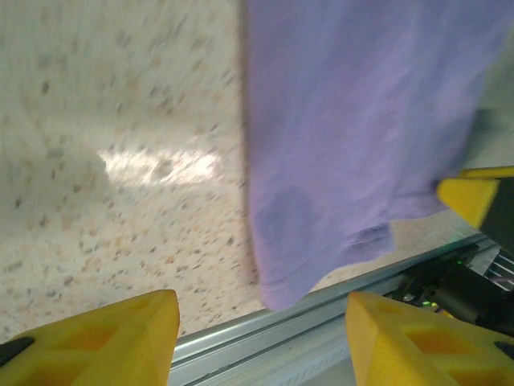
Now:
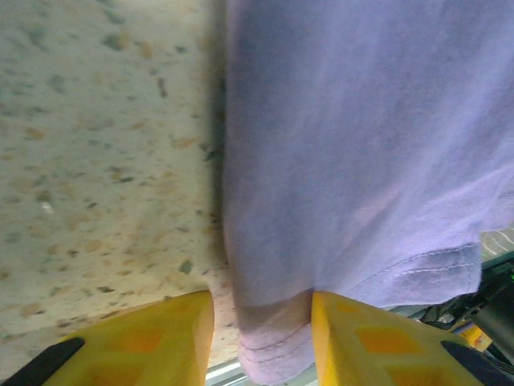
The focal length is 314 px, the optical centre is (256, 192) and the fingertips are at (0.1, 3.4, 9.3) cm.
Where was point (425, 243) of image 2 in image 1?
[356, 225]
